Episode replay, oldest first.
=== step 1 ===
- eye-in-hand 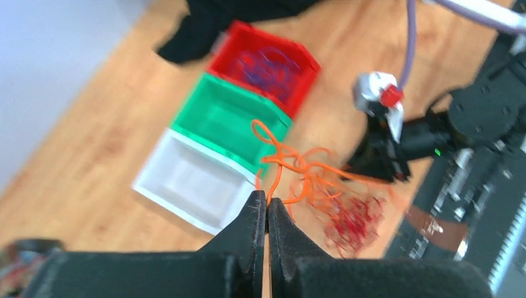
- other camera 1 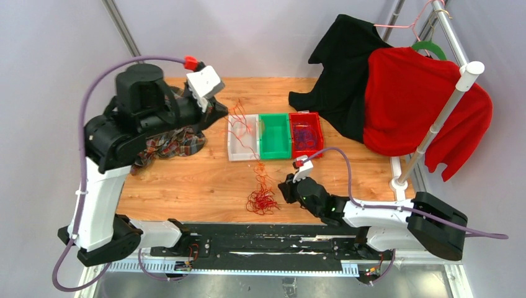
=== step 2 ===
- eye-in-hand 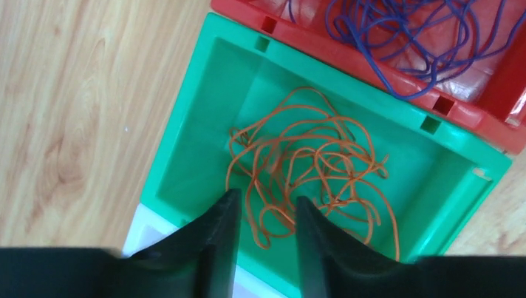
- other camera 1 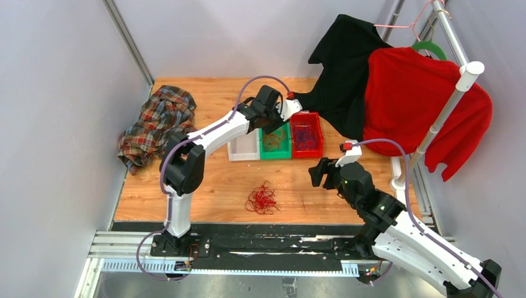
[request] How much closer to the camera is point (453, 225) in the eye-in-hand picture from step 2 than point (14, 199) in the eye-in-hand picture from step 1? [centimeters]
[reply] 47.3 centimetres
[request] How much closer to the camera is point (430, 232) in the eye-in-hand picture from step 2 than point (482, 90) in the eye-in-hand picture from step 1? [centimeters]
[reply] 13.0 centimetres
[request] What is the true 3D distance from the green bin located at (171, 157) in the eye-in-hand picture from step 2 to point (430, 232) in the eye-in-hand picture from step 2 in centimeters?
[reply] 15.5 centimetres
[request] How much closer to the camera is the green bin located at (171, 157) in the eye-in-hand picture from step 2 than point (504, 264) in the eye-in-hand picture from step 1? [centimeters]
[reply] 30.0 centimetres
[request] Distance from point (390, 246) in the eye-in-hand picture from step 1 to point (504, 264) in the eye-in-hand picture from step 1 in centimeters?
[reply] 17.2 centimetres
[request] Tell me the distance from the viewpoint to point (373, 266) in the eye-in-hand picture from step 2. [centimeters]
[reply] 7.1 centimetres
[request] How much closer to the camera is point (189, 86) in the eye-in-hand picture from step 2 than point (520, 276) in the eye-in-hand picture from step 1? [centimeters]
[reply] 30.1 centimetres
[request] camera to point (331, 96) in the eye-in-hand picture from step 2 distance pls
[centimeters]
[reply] 22.5 centimetres
